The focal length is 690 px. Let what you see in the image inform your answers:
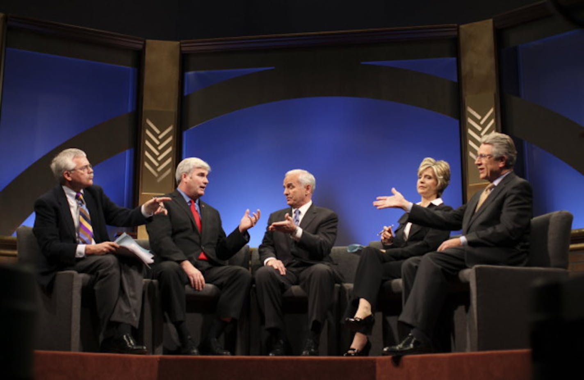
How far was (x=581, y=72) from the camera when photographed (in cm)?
493

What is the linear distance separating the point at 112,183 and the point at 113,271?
2012 mm

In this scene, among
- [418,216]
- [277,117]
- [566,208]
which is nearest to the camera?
[418,216]

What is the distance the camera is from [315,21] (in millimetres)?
5852

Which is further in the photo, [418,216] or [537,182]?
[537,182]

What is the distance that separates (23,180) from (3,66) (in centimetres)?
88

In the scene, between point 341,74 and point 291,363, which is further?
point 341,74

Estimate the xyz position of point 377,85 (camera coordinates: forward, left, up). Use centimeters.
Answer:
(561, -70, 85)

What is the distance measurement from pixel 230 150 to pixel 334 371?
9.70 ft

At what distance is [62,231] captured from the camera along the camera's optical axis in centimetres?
380

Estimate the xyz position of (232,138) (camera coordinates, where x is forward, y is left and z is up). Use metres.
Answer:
(5.76, 0.50, 0.43)

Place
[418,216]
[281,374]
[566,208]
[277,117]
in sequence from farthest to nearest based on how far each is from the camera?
[277,117] → [566,208] → [418,216] → [281,374]

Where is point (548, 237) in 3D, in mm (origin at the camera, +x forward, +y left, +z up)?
(3439, -1285, -238)

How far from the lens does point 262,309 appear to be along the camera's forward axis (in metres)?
3.97

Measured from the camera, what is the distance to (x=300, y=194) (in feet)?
14.7

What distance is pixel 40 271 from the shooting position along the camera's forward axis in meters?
3.61

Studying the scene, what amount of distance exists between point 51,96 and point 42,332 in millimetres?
2474

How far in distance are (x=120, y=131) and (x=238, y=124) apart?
96 cm

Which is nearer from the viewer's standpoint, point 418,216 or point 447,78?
point 418,216

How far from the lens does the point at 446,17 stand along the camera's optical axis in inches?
219

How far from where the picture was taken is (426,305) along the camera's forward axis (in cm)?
333

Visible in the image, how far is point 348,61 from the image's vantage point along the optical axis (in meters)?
5.68

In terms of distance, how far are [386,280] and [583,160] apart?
6.20 ft
